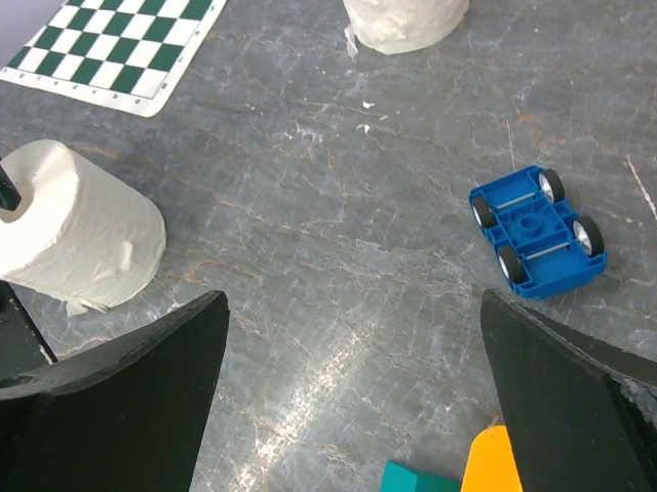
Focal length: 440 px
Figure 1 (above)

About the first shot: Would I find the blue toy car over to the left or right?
Right.
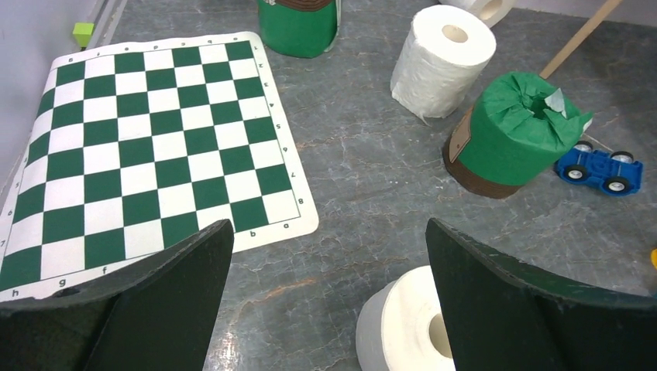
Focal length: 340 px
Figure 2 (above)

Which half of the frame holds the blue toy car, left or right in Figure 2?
Right.
